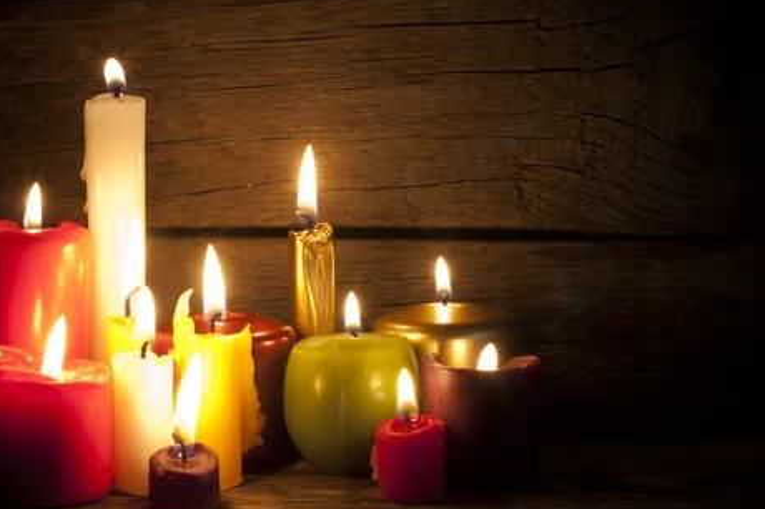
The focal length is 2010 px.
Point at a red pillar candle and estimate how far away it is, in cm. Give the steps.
Location: (44, 424)
Edge pixels: (19, 348), (70, 504)
Span in pixels = sqrt((70 - 19)^2 + (504 - 348)^2) = 164 px
Physical span ≈ 8.1 cm
Distance = focal length * physical span / span in pixels = 2010 * 8.1 / 164 = 99.3 cm
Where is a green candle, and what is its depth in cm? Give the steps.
Location: (343, 393)
Edge pixels: (318, 468), (353, 293)
Span in pixels = sqrt((353 - 318)^2 + (468 - 293)^2) = 178 px
Physical span ≈ 9.1 cm
Distance = focal length * physical span / span in pixels = 2010 * 9.1 / 178 = 102.8 cm
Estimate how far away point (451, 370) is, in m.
1.01
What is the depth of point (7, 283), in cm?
103.6
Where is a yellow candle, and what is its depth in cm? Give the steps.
Location: (220, 373)
Edge pixels: (207, 250), (240, 483)
Span in pixels = sqrt((240 - 207)^2 + (483 - 250)^2) = 235 px
Physical span ≈ 11.9 cm
Distance = focal length * physical span / span in pixels = 2010 * 11.9 / 235 = 101.8 cm
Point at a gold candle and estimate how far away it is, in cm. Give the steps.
Location: (311, 258)
Edge pixels: (308, 145), (313, 335)
Span in pixels = sqrt((313 - 308)^2 + (335 - 145)^2) = 190 px
Physical span ≈ 10.1 cm
Distance = focal length * physical span / span in pixels = 2010 * 10.1 / 190 = 106.8 cm
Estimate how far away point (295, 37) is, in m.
1.14
